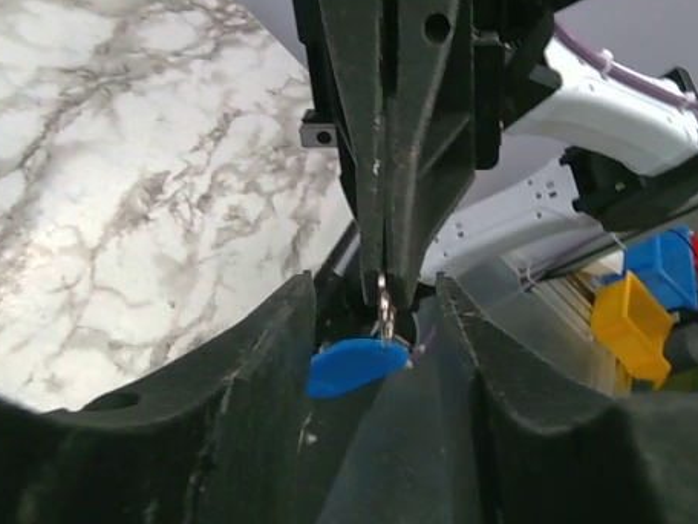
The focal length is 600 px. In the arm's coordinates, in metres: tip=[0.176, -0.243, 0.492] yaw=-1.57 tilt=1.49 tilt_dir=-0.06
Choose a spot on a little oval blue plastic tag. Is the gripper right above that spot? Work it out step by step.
Little oval blue plastic tag: pixel (352, 363)
Going straight down, the gripper lands at: (10, 511)
Error right in the image: about 0.014 m
Error up in the image: about -0.008 m (measured in the arm's xy plane; from this camera angle, the point appears above the landing spot)
Image right, in the arm's axes = (cos(yaw), sin(yaw)) = (cos(-1.57), sin(-1.57)) = (0.001, -1.000)
Image up, in the arm's axes = (-sin(yaw), cos(yaw)) = (1.000, 0.001)
Move = error right * image right + error up * image up = 0.014 * (0.001, -1.000) + (-0.008) * (1.000, 0.001) = (-0.008, -0.014) m
New position = tip + move = (0.176, -0.243) + (-0.008, -0.014) = (0.168, -0.257) m
Distance to move = sqrt((-0.008)^2 + (-0.014)^2) = 0.016 m
Lined up (within 0.02 m)? 0.016 < 0.02, so yes
